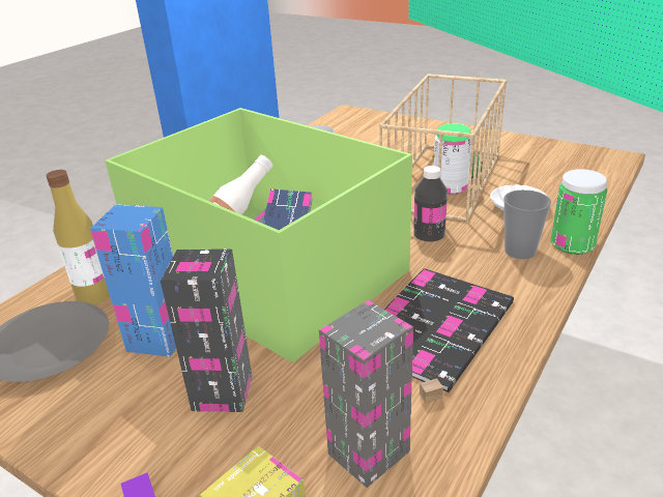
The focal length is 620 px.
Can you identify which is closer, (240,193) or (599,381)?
(240,193)

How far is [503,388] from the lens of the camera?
0.834 m

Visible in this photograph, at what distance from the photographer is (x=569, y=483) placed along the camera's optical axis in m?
1.448

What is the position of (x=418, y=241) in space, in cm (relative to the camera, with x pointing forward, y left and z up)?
(116.4, -16.4, 1.3)

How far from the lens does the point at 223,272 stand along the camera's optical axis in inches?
28.38

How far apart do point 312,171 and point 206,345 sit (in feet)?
1.541

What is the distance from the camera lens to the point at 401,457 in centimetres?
74.2

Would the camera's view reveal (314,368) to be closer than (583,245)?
Yes

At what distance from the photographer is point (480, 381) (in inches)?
33.37

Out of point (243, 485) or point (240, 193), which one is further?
point (240, 193)

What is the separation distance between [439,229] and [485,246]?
8.9cm

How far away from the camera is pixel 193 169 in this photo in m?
1.148

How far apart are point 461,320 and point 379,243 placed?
0.570 feet

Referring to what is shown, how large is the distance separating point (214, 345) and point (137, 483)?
0.178 metres

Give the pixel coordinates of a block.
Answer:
(431, 390)

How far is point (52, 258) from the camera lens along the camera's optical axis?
2.419m

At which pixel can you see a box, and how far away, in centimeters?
(286, 207), 105.2 centimeters

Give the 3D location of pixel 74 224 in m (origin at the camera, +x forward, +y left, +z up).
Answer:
(0.969, 0.405, 0.038)

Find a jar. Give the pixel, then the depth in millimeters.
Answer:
(454,157), 1270 millimeters

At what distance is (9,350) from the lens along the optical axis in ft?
3.098
